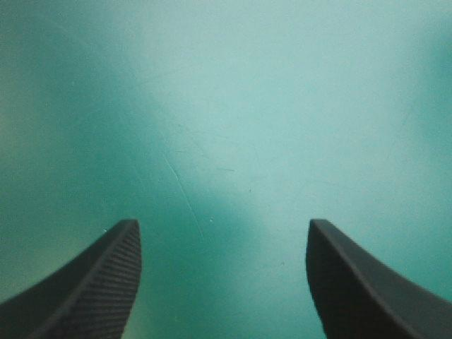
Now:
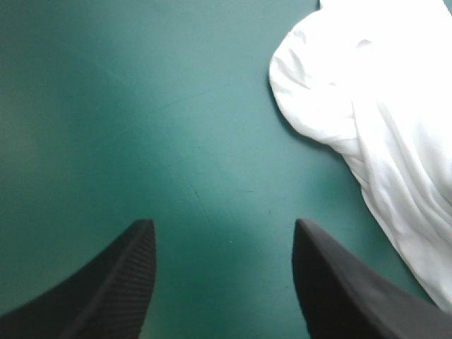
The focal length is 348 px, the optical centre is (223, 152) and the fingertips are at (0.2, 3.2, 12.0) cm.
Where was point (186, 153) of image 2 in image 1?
[166, 131]
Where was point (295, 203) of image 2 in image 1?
[276, 180]
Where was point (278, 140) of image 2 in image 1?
[260, 117]
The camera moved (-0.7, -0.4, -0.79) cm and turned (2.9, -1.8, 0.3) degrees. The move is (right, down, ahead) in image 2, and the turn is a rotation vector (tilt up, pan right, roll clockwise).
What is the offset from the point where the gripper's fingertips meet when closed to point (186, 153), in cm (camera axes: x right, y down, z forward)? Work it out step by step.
In image 1: (166, 131)
Lens distortion: small
Without the rotation = (166, 131) rotated by (-2.9, 1.8, -0.3) degrees = (177, 149)
Shift in x = 177 − 186 = -9 px, too small to triangulate
Depth by eye ≈ 31.0 cm
Right of the camera = (x − centre x) × depth / focal length = (186 − 223) × 31.0 / 348 = -3.3 cm
Down from the camera = (y − centre y) × depth / focal length = (153 − 152) × 31.0 / 348 = 0.1 cm
Offset = (right, down, depth) − fingertips = (-3.3, 0.1, 31.0) − (0.2, 3.2, 12.0) = (-3.5, -3.1, 19.0) cm
Between the fingers? no
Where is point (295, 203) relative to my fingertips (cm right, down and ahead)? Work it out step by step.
In image 1: (276, 180)
Lens distortion: small
Without the rotation = (276, 180) rotated by (-2.9, 1.8, -0.3) degrees = (288, 198)
Shift in x = 288 − 295 = -7 px, too small to triangulate
Depth by eye ≈ 30.0 cm
Right of the camera = (x − centre x) × depth / focal length = (295 − 223) × 30.0 / 348 = 6.2 cm
Down from the camera = (y − centre y) × depth / focal length = (203 − 152) × 30.0 / 348 = 4.4 cm
Offset = (right, down, depth) − fingertips = (6.2, 4.4, 30.0) − (0.2, 3.2, 12.0) = (6.0, 1.2, 18.0) cm
Between the fingers? no
